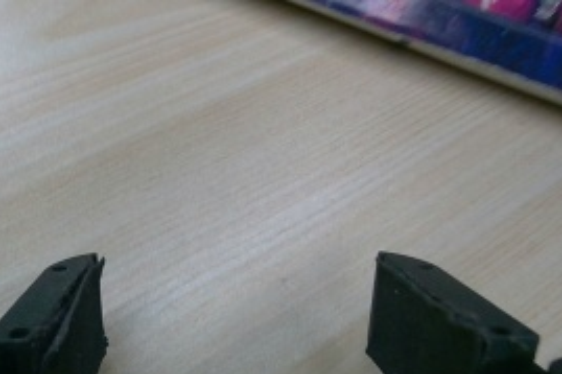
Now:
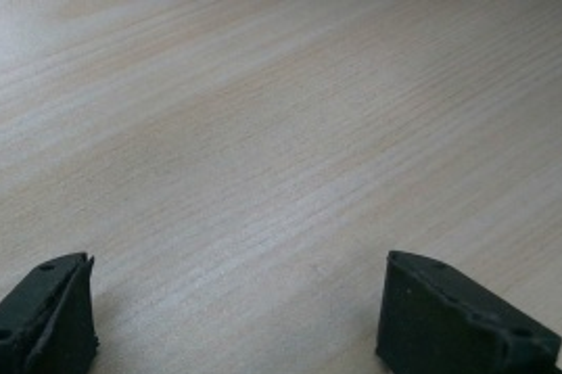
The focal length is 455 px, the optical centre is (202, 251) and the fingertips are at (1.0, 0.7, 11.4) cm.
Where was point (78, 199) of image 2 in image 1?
[62, 213]
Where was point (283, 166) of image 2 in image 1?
[255, 186]
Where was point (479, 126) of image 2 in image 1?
[434, 153]
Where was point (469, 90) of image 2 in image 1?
[425, 120]
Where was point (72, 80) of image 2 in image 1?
[58, 98]
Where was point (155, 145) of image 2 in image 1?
[137, 163]
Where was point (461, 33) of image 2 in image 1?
[418, 68]
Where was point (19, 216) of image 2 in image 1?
[6, 227]
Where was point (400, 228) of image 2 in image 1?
[362, 245]
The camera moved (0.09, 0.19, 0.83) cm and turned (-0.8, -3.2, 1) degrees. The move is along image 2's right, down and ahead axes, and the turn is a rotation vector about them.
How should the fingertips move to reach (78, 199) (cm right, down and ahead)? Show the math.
Same point in image 1: (62, 213)
Lens distortion: small
Without the rotation = (62, 213) rotated by (0.8, 3.2, -1) degrees = (89, 209)
Shift in x = 89 − 78 = 11 px
Pixels from centre = 89 − 202 = -113 px
Depth = (focal length × move right − pixels from centre × move ahead) / shift = (455 × 0.09 − (-113) × 0.83) / 11 = (40.95 − (-93.79)) / 11 = 134.74 / 11 = 12.2 cm
Right of the camera = (x − centre x) × depth / focal length = (78 − 202) × 12.2 / 455 = -3.3 cm
Down from the camera = (y − centre y) × depth / focal length = (199 − 251) × 12.2 / 455 = -1.4 cm
Offset = (right, down, depth) − fingertips = (-3.3, -1.4, 12.2) − (1.0, 0.7, 11.4) = (-4.3, -2.1, 0.8) cm
Is that point where the fingertips would close? no
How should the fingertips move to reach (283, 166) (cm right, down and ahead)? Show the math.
Same point in image 1: (255, 186)
Lens distortion: small
Without the rotation = (255, 186) rotated by (0.8, 3.2, -1) degrees = (280, 178)
Shift in y = 178 − 166 = 12 px
Pixels from centre = 178 − 251 = -73 px
Depth = (focal length × move down − pixels from centre × move ahead) / shift = (455 × 0.19 − (-73) × 0.83) / 12 = (86.45 − (-60.59)) / 12 = 147.04 / 12 = 12.3 cm
Right of the camera = (x − centre x) × depth / focal length = (283 − 202) × 12.3 / 455 = 2.2 cm
Down from the camera = (y − centre y) × depth / focal length = (166 − 251) × 12.3 / 455 = -2.3 cm
Offset = (right, down, depth) − fingertips = (2.2, -2.3, 12.3) − (1.0, 0.7, 11.4) = (1.2, -3.0, 0.9) cm
Is that point where the fingertips would close? no
